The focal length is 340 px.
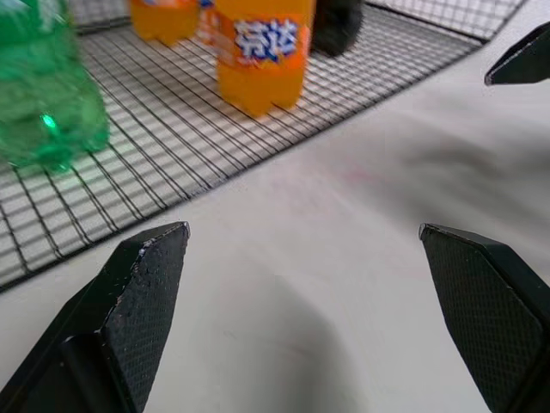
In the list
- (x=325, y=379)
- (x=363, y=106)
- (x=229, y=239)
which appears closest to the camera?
(x=325, y=379)

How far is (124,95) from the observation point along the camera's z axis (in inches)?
10.08

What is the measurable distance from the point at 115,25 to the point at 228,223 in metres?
0.29

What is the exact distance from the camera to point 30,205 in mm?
171

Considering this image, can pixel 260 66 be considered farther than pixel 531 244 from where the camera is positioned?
Yes

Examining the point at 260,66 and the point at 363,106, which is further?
the point at 363,106

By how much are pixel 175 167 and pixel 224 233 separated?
0.06 meters

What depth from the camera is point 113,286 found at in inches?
2.56

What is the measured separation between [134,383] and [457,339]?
75 mm

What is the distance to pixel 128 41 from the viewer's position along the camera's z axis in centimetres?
32.2

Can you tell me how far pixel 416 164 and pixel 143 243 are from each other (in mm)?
179

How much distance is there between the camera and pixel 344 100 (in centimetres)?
26.3

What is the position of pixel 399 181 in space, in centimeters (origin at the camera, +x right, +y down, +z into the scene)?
(7.2, -1.5, 19.6)

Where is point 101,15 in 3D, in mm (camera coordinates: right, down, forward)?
(-172, -192, 334)

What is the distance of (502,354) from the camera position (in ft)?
0.22

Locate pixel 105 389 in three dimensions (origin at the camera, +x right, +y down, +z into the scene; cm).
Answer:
(-3.1, 3.3, 6.1)

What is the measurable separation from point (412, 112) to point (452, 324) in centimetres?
20.5

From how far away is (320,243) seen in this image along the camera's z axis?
0.16 metres

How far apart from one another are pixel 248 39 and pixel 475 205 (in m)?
0.16

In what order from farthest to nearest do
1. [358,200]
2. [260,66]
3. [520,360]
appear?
[260,66] > [358,200] > [520,360]

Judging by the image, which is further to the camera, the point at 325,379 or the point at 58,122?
the point at 58,122

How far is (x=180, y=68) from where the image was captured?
289mm

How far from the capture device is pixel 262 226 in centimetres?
16.9
